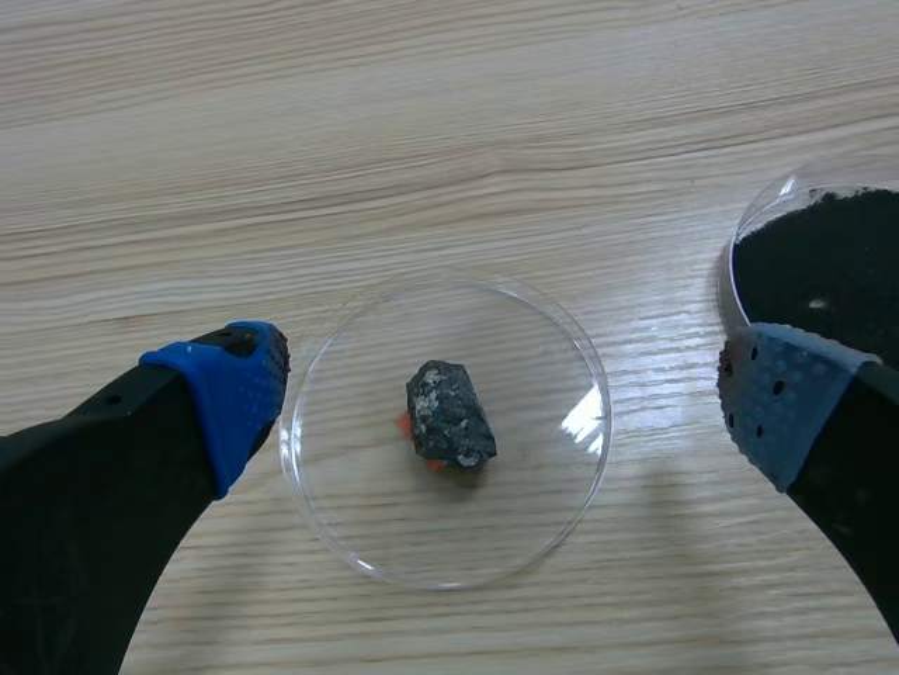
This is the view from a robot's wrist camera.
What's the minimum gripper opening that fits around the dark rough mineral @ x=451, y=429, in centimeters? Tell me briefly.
The dark rough mineral @ x=451, y=429 is approximately 1.9 centimeters in width.
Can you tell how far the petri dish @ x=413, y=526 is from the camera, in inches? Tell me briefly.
Seen from the camera, the petri dish @ x=413, y=526 lies at a depth of 5.8 inches.
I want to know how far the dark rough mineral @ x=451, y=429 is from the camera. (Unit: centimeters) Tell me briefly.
Along the camera's viewing axis, the dark rough mineral @ x=451, y=429 is 14.0 centimeters out.
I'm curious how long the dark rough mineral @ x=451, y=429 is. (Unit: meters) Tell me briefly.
From one end to the other, the dark rough mineral @ x=451, y=429 is roughly 0.029 meters.
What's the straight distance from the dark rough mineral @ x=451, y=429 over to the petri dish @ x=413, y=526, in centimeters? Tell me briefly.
From the dark rough mineral @ x=451, y=429 to the petri dish @ x=413, y=526 it is 3.0 centimeters.
